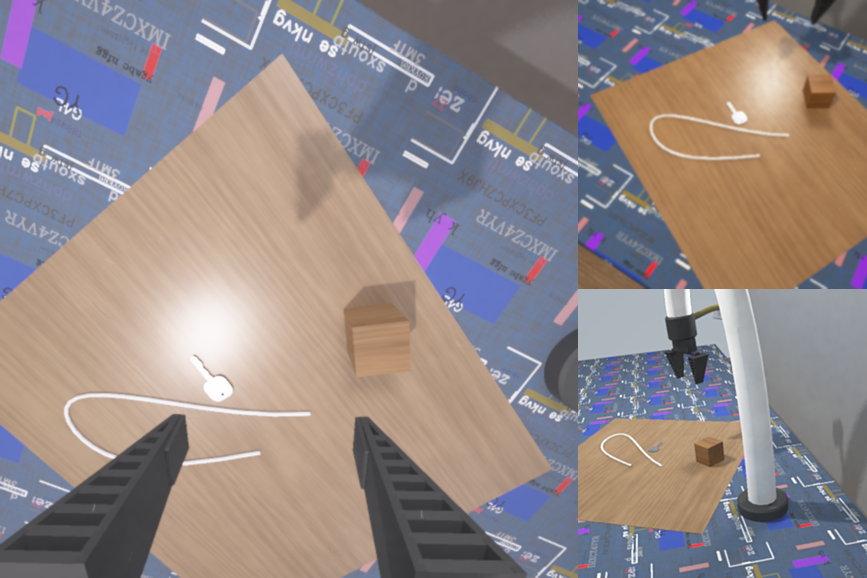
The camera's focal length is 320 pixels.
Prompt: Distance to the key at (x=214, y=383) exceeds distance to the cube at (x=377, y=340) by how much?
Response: 5.9 cm

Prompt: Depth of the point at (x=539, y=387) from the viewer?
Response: 31.8 cm

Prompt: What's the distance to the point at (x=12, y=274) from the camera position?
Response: 28.9 cm

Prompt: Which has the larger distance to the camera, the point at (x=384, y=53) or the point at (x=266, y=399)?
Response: the point at (x=266, y=399)

